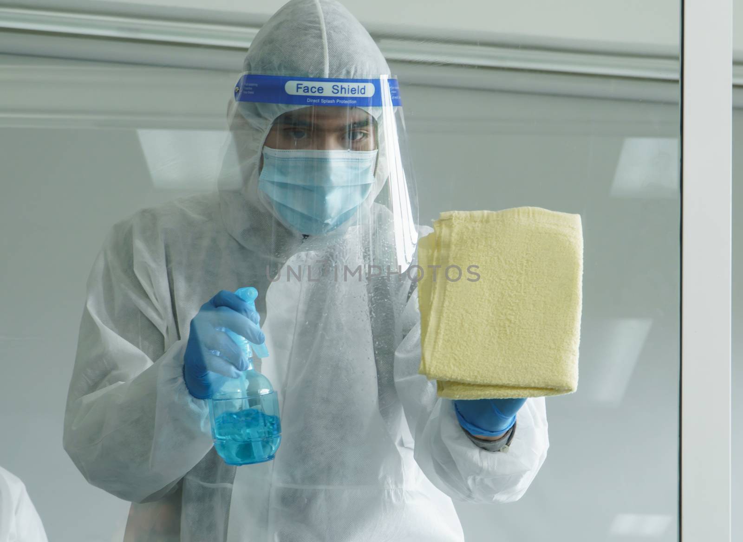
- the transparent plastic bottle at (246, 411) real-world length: 221 millimetres
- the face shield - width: 276 millimetres
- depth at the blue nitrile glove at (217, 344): 1095 millimetres
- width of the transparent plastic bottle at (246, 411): 86 millimetres
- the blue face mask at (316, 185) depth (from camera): 1151 millimetres
